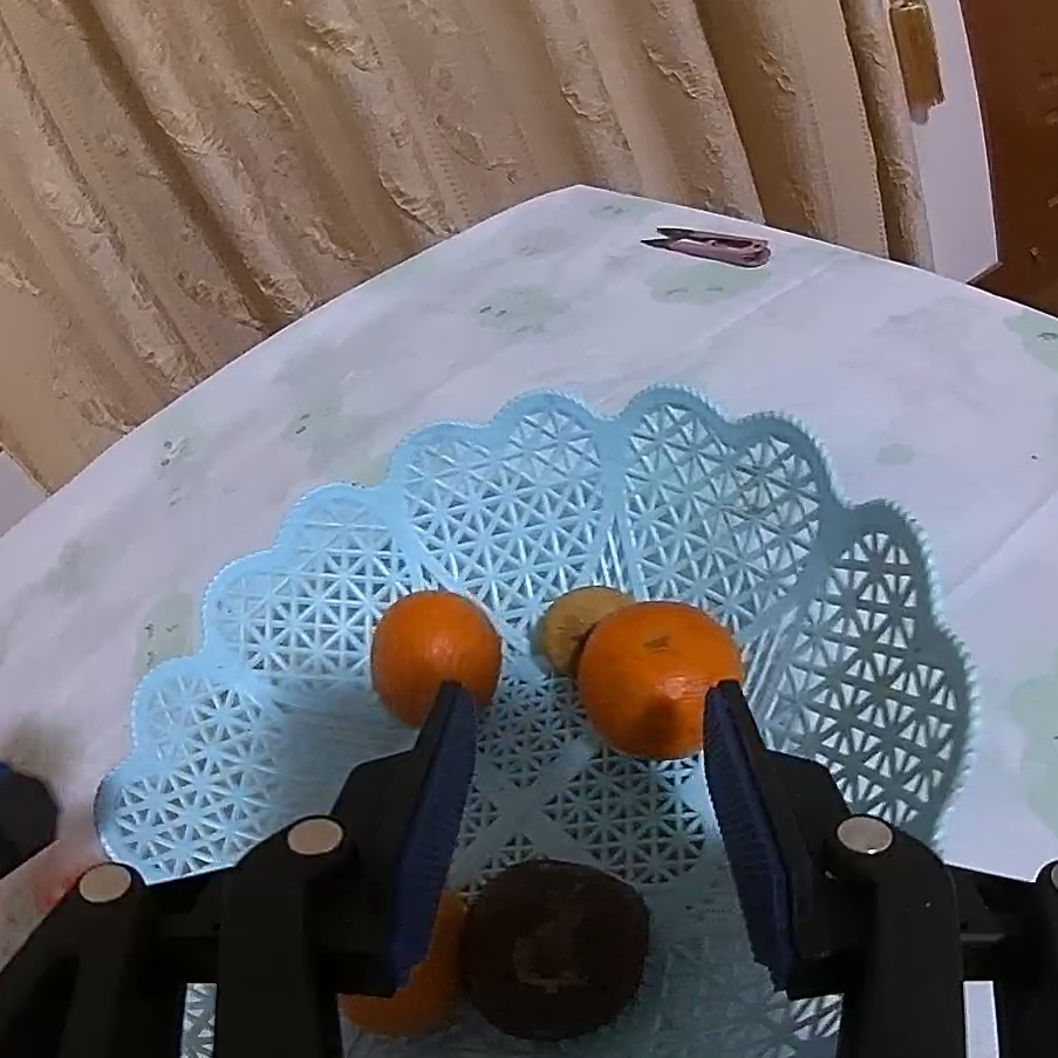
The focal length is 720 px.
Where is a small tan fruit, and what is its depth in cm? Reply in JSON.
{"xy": [574, 619], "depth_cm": 18.9}
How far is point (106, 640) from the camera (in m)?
0.329
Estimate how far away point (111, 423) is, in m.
0.668
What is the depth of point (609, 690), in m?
0.162
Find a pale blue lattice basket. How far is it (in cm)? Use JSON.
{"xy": [708, 477], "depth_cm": 19.0}
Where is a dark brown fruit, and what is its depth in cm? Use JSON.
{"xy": [557, 946], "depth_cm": 12.6}
